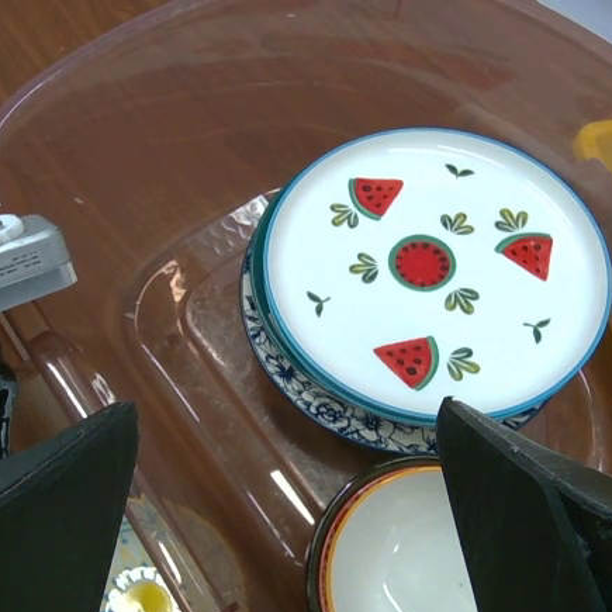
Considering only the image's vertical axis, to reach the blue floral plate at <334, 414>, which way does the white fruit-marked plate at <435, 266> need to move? down
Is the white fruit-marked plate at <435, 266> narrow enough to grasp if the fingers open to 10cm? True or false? false
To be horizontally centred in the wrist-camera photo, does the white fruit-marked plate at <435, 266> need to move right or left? left
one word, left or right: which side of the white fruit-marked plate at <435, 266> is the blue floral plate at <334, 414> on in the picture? left
